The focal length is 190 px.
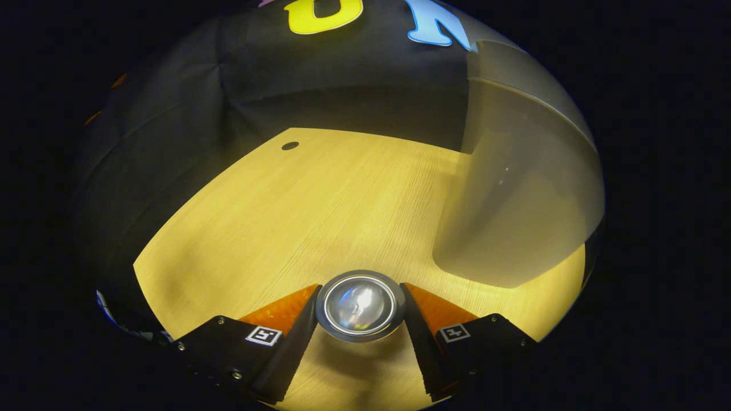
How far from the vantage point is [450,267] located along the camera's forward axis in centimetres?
19.8

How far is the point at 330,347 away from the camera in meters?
0.15

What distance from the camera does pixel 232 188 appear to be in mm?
369

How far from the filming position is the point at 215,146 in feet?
2.03

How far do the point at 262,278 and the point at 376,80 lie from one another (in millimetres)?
543

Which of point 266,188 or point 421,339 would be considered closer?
point 421,339

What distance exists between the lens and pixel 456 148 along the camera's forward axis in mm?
441

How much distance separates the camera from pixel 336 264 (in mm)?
234

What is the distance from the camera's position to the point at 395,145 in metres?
0.45

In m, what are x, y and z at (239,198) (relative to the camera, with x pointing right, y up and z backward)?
(-0.279, 0.030, -0.340)

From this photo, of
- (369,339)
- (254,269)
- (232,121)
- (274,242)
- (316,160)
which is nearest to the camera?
(369,339)

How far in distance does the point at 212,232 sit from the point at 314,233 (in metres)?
0.24

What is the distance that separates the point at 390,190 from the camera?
13.12 inches

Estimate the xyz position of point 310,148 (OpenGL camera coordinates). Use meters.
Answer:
(-0.147, 0.194, -0.463)

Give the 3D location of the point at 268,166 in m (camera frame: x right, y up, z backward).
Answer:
(-0.248, 0.129, -0.416)

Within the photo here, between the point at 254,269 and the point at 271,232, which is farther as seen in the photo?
the point at 271,232

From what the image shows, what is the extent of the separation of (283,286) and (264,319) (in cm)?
14.6

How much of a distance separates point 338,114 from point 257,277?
52.1cm

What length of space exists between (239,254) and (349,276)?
22.8 cm

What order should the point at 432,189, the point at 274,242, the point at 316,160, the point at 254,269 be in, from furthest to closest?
the point at 316,160 → the point at 432,189 → the point at 274,242 → the point at 254,269

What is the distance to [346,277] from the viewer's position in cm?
12.8

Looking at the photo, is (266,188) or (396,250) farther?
(266,188)

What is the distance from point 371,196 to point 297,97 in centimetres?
45.8
